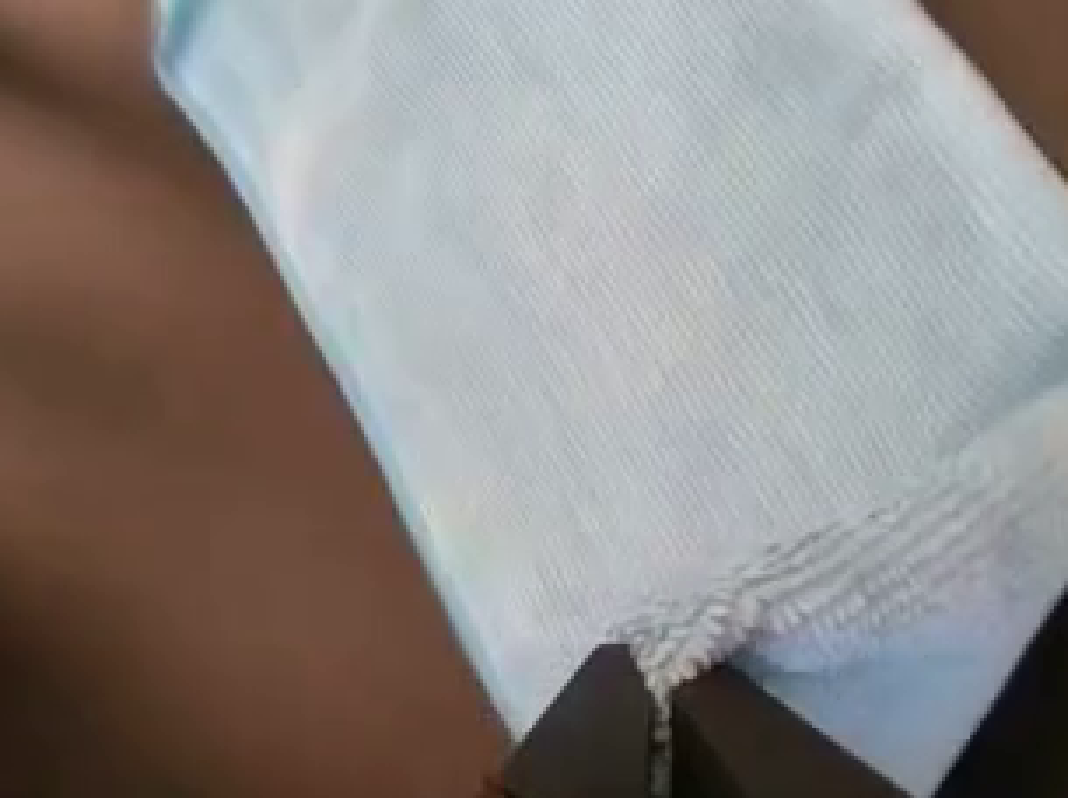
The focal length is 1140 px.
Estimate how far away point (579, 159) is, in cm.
23.8
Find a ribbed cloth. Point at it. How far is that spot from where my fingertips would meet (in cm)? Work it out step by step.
Where the fingertips would meet: pixel (646, 689), depth ≈ 10.9 cm
Ribbed cloth: pixel (761, 355), depth ≈ 20.8 cm
Forward = object depth - fingertip depth = 20.8 - 10.9 = 9.9 cm
Right of the fingertips ≈ 3.1 cm
Down from the fingertips ≈ -4.4 cm
Total distance = √(forward² + right² + down²) = √(9.9² + 3.1² + (-4.4)²) = 11.3 cm
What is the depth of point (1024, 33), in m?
0.192
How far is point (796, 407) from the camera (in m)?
0.202
